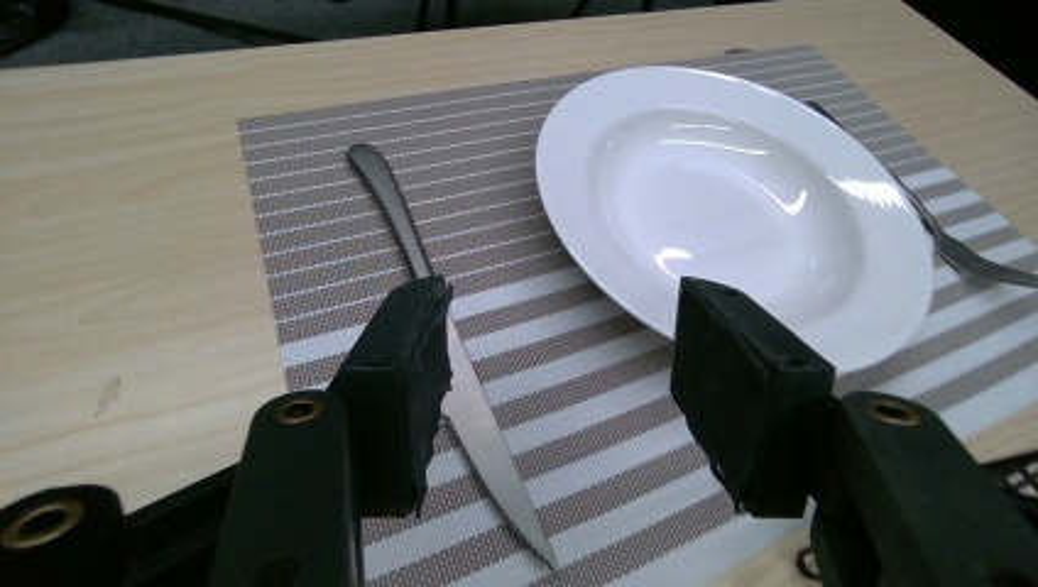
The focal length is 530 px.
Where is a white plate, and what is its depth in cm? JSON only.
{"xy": [703, 182], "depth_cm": 31.3}
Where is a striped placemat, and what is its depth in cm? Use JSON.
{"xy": [642, 524], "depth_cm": 20.9}
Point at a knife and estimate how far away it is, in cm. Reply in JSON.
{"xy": [466, 407], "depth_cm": 22.2}
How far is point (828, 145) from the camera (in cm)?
31.3
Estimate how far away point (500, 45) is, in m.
0.376
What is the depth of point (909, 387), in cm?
26.6
